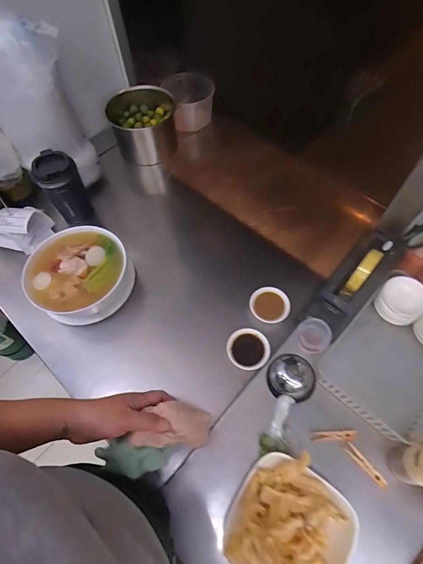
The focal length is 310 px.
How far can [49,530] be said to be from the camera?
20.2cm

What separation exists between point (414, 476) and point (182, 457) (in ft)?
1.061

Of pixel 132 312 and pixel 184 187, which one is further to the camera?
pixel 132 312

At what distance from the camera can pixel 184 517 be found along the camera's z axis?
46.2cm

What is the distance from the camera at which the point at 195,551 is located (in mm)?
440

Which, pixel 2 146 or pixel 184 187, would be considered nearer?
pixel 2 146

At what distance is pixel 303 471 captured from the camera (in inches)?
16.93

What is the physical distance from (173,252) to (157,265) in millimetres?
88

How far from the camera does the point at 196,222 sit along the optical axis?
771 millimetres

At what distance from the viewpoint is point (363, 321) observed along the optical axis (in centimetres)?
57.4

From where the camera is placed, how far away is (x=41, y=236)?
68.5cm

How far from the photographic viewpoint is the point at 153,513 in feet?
1.355

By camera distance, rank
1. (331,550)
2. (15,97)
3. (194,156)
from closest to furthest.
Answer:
1. (331,550)
2. (15,97)
3. (194,156)

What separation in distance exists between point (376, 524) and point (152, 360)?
749mm

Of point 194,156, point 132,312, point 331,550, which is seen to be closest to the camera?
point 331,550

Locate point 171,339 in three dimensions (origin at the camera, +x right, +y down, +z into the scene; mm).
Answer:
(-134, 194, 1054)

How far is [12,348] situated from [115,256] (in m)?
0.848

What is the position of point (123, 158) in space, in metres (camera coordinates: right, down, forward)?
(-0.239, -0.333, 0.841)

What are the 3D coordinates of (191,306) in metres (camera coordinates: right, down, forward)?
(-0.065, 0.079, 1.019)

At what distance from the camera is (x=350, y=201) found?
77.0cm

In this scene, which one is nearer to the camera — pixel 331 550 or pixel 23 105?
pixel 331 550

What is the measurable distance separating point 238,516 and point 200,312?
0.640 meters

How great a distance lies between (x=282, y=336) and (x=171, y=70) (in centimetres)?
74.0
